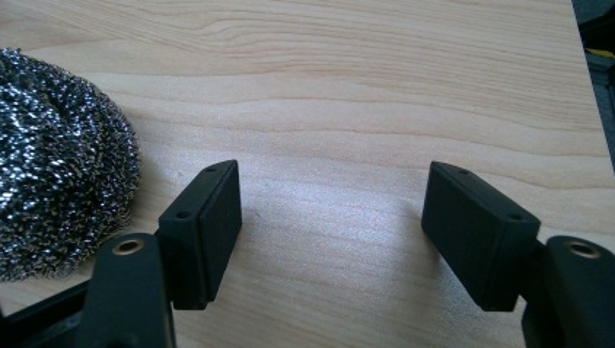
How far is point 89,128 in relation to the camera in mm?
85

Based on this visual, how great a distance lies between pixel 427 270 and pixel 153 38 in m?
0.155

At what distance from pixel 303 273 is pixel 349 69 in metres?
0.091

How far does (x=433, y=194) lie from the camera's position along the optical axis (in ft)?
0.283

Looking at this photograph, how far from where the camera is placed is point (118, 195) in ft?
0.298

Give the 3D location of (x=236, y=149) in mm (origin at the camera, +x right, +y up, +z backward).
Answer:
(-27, 9, -121)

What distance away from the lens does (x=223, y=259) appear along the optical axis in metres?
0.077

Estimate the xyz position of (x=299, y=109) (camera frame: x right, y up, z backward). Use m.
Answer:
(-0.003, 0.026, -0.130)

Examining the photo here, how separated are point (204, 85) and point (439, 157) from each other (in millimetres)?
101

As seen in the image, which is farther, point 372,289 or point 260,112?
point 260,112

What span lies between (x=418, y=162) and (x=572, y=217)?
5.4 centimetres

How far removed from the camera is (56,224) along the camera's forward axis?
7.6cm

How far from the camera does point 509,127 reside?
12.7 cm

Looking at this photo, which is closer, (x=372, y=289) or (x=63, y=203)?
(x=63, y=203)

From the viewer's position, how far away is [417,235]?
0.105m

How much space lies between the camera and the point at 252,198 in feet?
0.365

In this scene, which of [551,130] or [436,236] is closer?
[436,236]

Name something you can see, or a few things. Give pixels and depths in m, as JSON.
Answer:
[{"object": "scourer", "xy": [57, 152], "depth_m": 0.074}]
